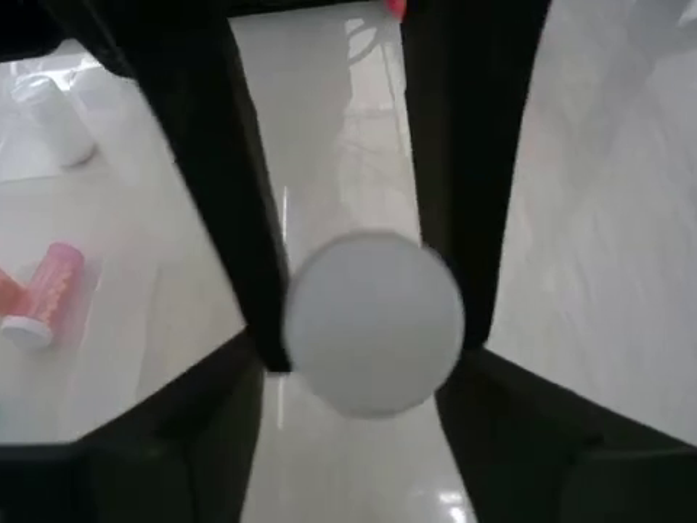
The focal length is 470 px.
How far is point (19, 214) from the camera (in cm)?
34.4
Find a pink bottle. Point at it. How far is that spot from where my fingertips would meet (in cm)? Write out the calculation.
Where the fingertips would meet: pixel (349, 348), depth ≈ 11.0 cm
Pink bottle: pixel (32, 321), depth ≈ 26.3 cm
Ahead = object depth − fingertip depth = 26.3 − 11.0 = 15.3 cm
Right of the fingertips ≈ -16.4 cm
Down from the fingertips ≈ 1.2 cm
Straight-line distance = √(ahead² + right² + down²) = √(15.3² + (-16.4)² + 1.2²) = 22.5 cm
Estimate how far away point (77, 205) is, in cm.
34.1
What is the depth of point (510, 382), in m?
0.08
